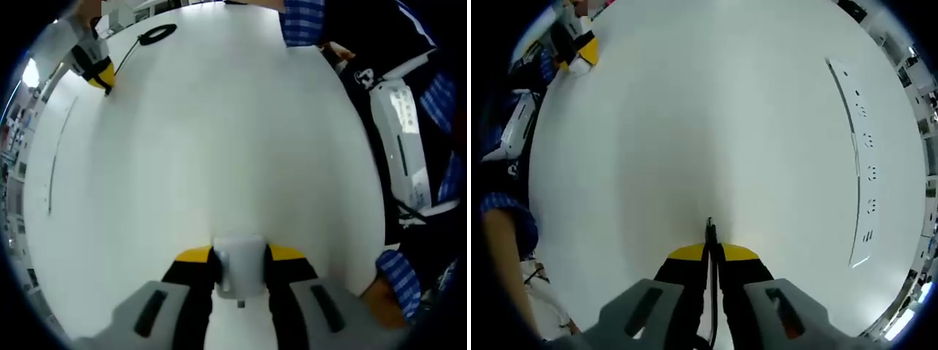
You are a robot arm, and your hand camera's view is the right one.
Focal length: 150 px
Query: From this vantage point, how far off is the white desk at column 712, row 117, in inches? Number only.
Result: 5.2
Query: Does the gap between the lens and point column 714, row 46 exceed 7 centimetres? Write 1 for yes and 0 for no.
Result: 1
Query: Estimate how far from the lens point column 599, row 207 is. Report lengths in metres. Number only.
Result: 0.130
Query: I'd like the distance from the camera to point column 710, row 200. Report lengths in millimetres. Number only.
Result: 129
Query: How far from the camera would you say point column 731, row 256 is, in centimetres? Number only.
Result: 9.6
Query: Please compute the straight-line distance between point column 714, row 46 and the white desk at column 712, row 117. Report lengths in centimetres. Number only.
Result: 10.8
